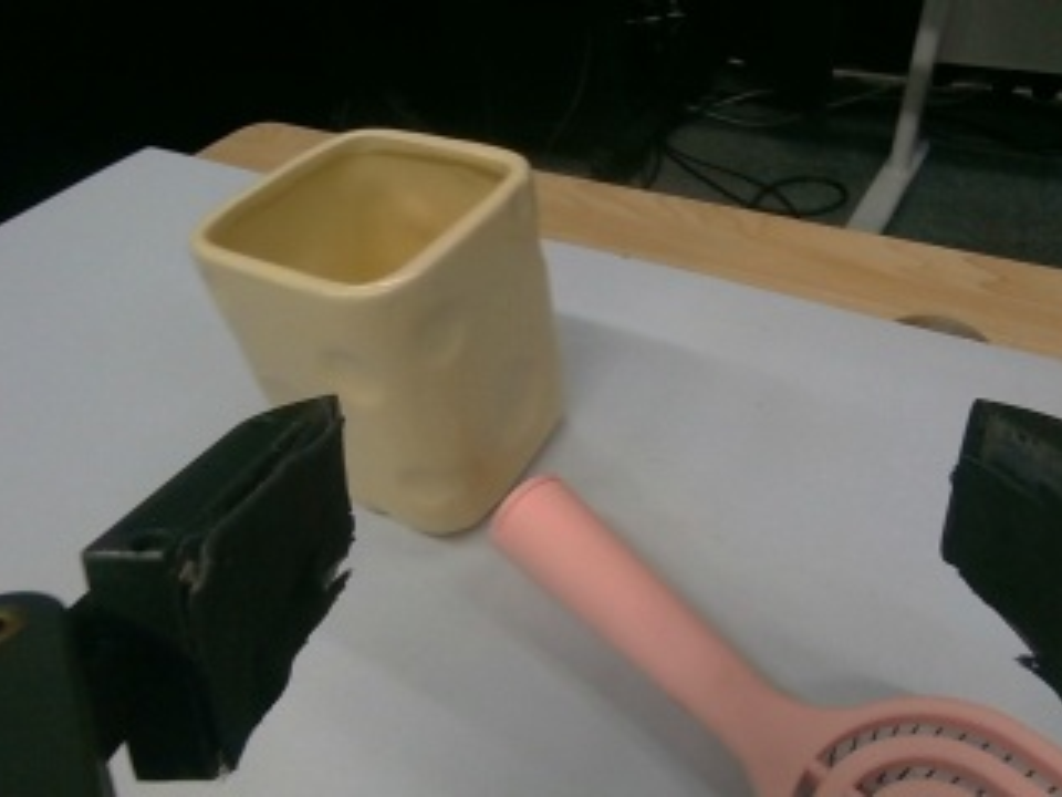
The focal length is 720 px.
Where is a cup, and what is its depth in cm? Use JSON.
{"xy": [370, 260], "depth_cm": 26.7}
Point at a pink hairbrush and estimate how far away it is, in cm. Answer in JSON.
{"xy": [914, 745], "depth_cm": 16.6}
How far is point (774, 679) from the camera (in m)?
0.211
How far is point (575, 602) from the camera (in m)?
0.211
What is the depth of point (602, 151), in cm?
166.3
